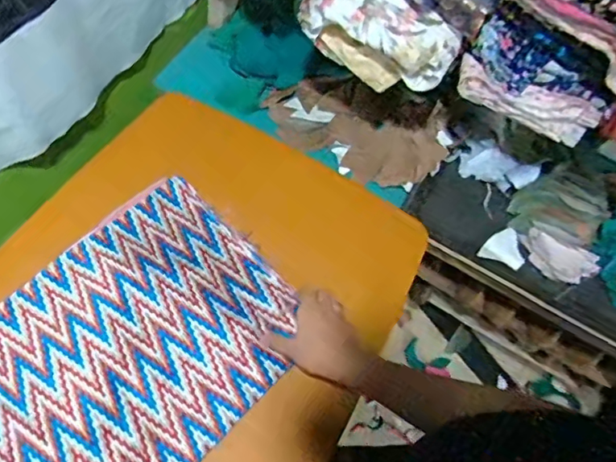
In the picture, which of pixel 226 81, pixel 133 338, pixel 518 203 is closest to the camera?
pixel 133 338

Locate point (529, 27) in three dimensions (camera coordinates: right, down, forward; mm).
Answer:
(251, -240, 644)

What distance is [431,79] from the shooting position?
68.5 centimetres

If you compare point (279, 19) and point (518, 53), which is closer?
point (518, 53)

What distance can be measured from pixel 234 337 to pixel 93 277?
0.639 feet

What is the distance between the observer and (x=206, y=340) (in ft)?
1.976

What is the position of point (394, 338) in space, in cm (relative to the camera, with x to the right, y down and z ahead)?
(22.4, 29.7, 149.5)

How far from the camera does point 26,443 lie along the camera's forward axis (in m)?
0.508

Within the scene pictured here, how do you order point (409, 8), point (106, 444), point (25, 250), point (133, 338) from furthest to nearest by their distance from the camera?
point (25, 250)
point (409, 8)
point (133, 338)
point (106, 444)

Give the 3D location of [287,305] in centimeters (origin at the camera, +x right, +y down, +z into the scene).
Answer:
(-3.1, 9.3, 64.7)

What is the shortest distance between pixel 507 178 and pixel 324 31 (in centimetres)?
42.6

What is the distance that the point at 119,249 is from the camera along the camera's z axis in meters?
0.635

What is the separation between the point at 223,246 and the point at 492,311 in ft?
2.147

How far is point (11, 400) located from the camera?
530 mm

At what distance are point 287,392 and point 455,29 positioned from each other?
19.06 inches

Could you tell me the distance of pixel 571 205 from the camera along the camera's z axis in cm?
90.6

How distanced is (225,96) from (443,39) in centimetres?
47.2

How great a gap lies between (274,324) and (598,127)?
0.488 m

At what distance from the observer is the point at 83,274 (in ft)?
2.015

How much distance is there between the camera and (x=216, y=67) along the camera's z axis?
980 millimetres

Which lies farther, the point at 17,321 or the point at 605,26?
the point at 605,26

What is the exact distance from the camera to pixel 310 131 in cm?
92.7

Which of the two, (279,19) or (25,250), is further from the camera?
(279,19)
